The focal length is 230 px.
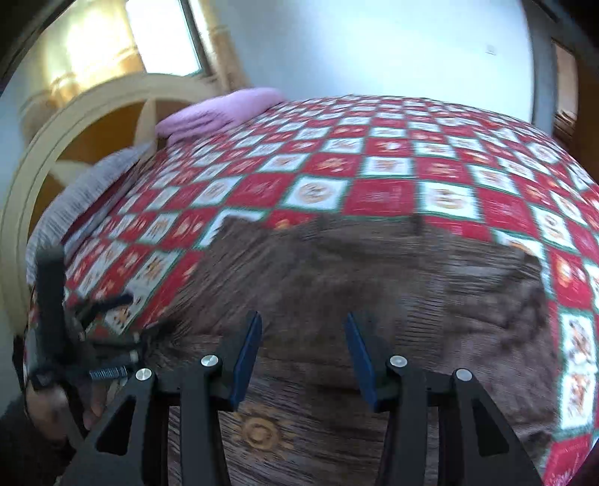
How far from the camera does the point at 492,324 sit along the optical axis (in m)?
0.138

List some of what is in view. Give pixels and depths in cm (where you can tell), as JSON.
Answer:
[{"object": "sweater", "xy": [374, 276], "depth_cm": 21.2}, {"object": "cream headboard", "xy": [75, 156]}, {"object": "yellow sun motif", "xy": [257, 434], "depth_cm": 13.6}]

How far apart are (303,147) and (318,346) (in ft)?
1.448

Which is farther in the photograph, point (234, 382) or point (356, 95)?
point (356, 95)

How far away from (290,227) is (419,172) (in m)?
0.229

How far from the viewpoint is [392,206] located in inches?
11.24

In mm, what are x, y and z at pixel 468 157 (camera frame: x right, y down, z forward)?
(326, -195, 330)

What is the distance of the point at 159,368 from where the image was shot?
0.598ft

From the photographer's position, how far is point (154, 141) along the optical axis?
0.947 meters

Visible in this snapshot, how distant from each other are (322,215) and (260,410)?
0.761ft

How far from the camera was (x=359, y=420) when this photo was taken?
12.8cm

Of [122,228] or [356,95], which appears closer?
[122,228]

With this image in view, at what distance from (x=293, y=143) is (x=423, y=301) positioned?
474 mm

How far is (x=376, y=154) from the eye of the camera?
1.298ft

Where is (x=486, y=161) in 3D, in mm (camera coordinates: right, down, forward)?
(366, -190, 313)

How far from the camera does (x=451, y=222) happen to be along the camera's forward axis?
9.11 inches

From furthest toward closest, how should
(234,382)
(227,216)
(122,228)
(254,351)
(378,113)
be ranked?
(378,113) → (122,228) → (227,216) → (254,351) → (234,382)

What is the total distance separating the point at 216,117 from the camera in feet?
2.570
